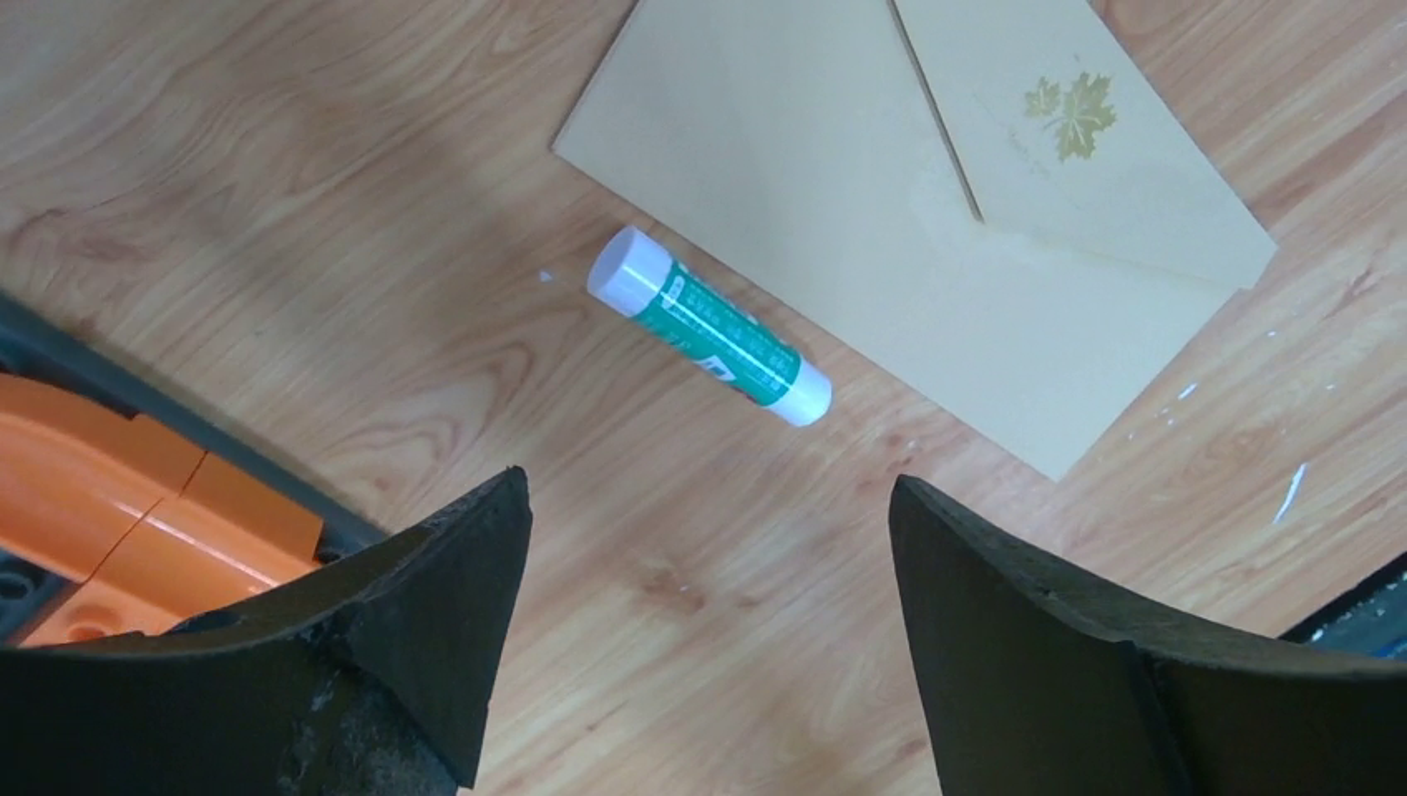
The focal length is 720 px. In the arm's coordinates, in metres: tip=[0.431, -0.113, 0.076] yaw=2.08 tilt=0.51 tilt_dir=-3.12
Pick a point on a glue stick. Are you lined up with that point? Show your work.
Glue stick: pixel (642, 281)
Where the gripper would land: (653, 370)
Gap right in the picture ≈ -0.006 m
Gap up in the picture ≈ 0.033 m
Picture right, in the arm's axes = (cos(yaw), sin(yaw)) = (cos(2.08), sin(2.08)) = (-0.487, 0.873)
Picture up, in the arm's axes = (-sin(yaw), cos(yaw)) = (-0.873, -0.487)
Move = gap right × picture right + gap up × picture up = -0.006 × (-0.487, 0.873) + 0.033 × (-0.873, -0.487) = (-0.026, -0.021) m
Goal = tip + move = (0.431, -0.113) + (-0.026, -0.021) = (0.405, -0.134) m
Length of the move = √((-0.026)² + (-0.021)²) = 0.033 m
Lined up (within 0.02 m)? 0.033 ≥ 0.02, so no
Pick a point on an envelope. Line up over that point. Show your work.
Envelope: pixel (754, 125)
Where the gripper would land: (653, 370)
Gap right in the picture ≈ 0.026 m
Gap up in the picture ≈ 0.067 m
Picture right, in the arm's axes = (cos(yaw), sin(yaw)) = (cos(2.08), sin(2.08)) = (-0.487, 0.873)
Picture up, in the arm's axes = (-sin(yaw), cos(yaw)) = (-0.873, -0.487)
Move = gap right × picture right + gap up × picture up = 0.026 × (-0.487, 0.873) + 0.067 × (-0.873, -0.487) = (-0.071, -0.010) m
Goal = tip + move = (0.431, -0.113) + (-0.071, -0.010) = (0.360, -0.123) m
Length of the move = √((-0.071)² + (-0.010)²) = 0.072 m
Lined up already (within 0.02 m)? 0.072 ≥ 0.02, so no
